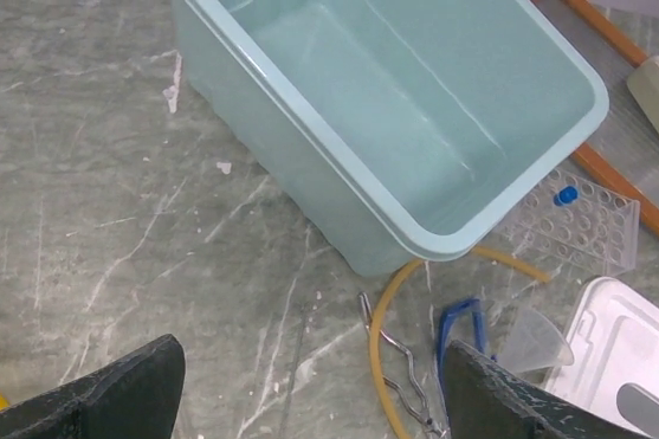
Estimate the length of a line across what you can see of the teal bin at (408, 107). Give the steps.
Actual size: about 26.6 cm
Edge pixels: (238, 137), (586, 137)
Apparent size = 586 - 238 = 348 px
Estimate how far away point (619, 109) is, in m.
0.57
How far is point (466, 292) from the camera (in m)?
0.46
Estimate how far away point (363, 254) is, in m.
0.40
